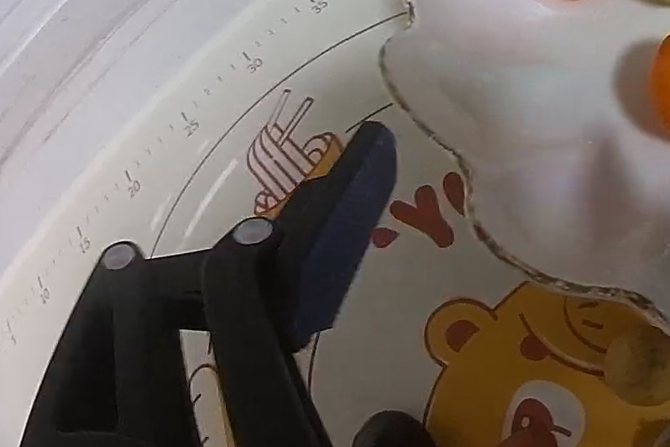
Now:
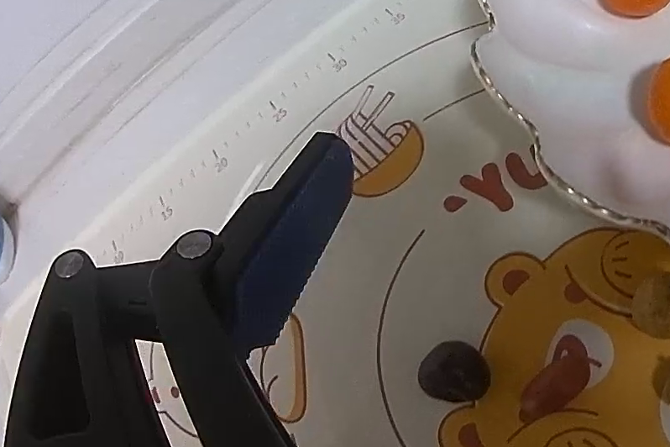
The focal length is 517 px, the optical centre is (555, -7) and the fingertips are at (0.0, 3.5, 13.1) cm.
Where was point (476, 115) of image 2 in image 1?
[406, 124]
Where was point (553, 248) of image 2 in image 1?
[505, 292]
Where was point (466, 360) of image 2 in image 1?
[406, 436]
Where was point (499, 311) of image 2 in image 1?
[444, 371]
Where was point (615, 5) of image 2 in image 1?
out of view
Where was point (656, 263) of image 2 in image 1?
[632, 312]
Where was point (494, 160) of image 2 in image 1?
[429, 182]
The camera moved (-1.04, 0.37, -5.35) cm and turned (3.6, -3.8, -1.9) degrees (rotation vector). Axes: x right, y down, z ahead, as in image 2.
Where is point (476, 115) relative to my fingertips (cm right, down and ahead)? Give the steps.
Same point in image 1: (406, 124)
Lens distortion: too large to triangulate
Depth by eye: about 26.5 cm
Right of the camera: about -4.2 cm
Down from the camera: about 6.4 cm
Offset = (right, down, depth) - fingertips = (-4.2, 6.4, 26.5) - (0.0, 3.5, 13.1) = (-4.2, 2.9, 13.4) cm
Is that point where the fingertips would close? no
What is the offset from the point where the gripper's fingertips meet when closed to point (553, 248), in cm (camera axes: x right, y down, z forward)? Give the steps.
Same point in image 1: (505, 292)
Lens distortion: too large to triangulate
Depth by eye: about 21.0 cm
Right of the camera: about -0.1 cm
Down from the camera: about 11.3 cm
Offset = (right, down, depth) - fingertips = (-0.1, 11.3, 21.0) - (0.0, 3.5, 13.1) = (-0.1, 7.8, 7.9) cm
Is that point where the fingertips would close? no
